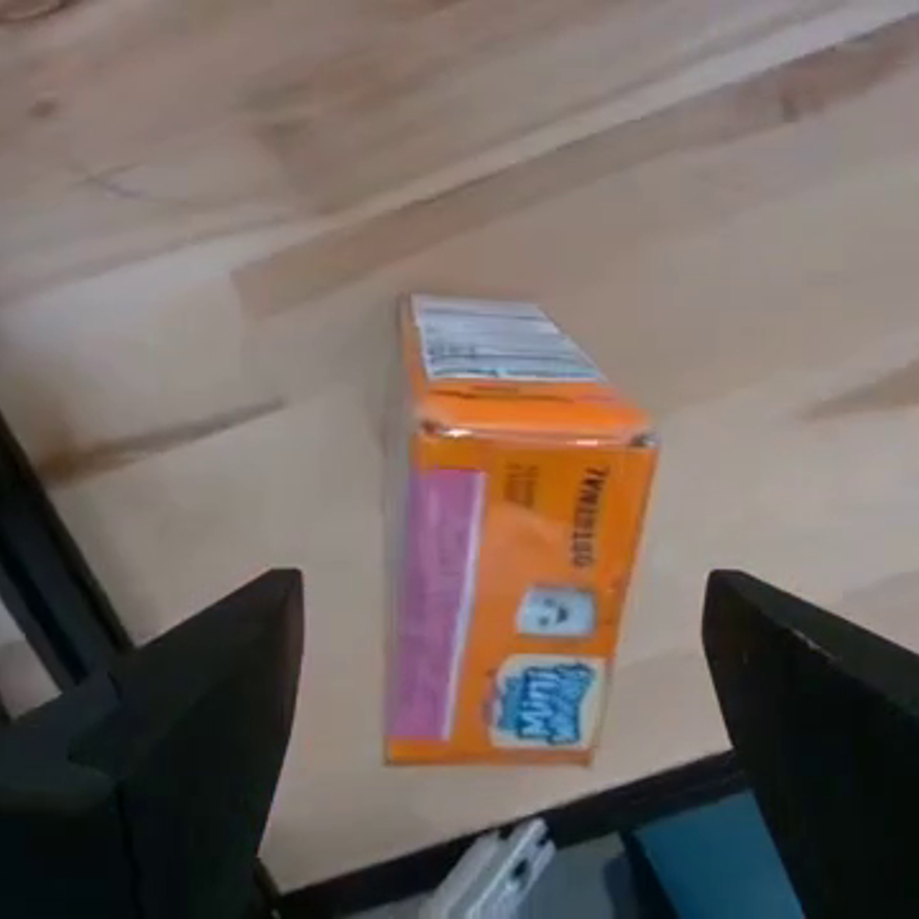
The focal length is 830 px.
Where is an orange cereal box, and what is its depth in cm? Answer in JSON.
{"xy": [514, 567], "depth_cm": 14.5}
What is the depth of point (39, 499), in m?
0.263
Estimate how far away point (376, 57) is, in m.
0.224
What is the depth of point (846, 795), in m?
0.076
